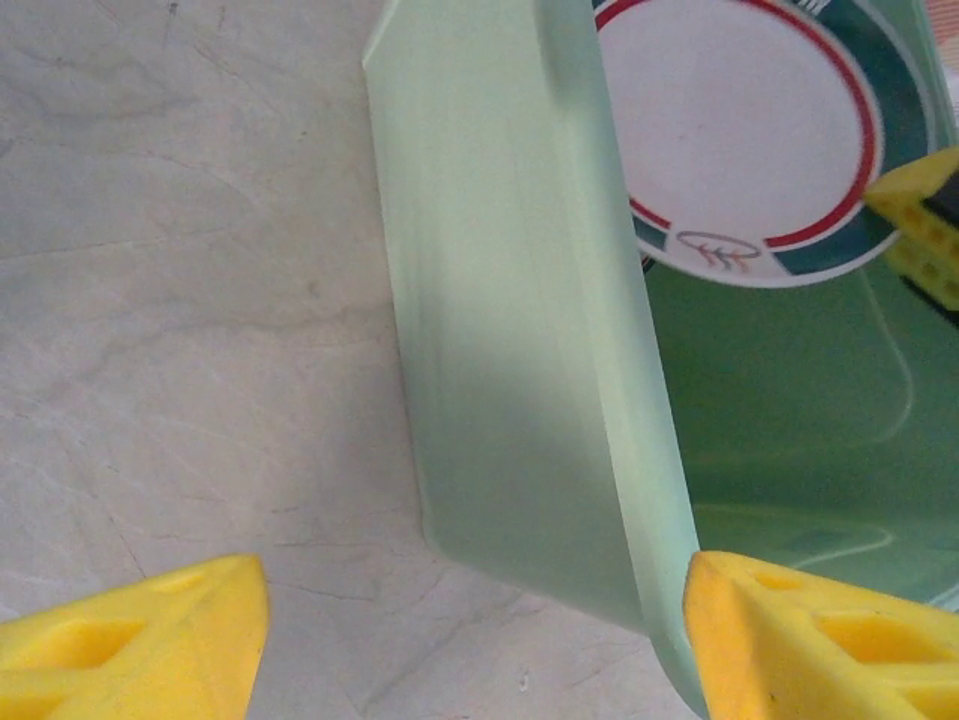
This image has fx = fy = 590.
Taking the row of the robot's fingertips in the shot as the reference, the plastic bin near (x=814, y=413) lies above it.
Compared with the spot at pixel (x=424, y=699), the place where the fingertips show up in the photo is higher.
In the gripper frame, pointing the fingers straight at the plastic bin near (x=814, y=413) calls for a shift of 0.198 m right and 0.102 m down.
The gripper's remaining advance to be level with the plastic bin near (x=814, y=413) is 0.222 m.
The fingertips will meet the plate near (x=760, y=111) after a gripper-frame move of 0.134 m right, 0.058 m up and 0.225 m forward.
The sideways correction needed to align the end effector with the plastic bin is 0.198 m right.
